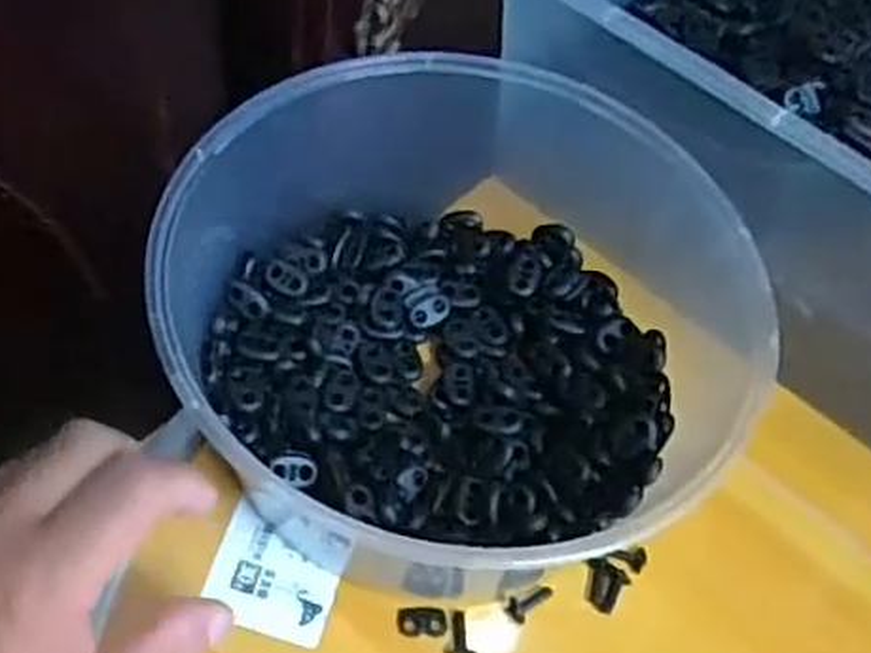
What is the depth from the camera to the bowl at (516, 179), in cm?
43.8
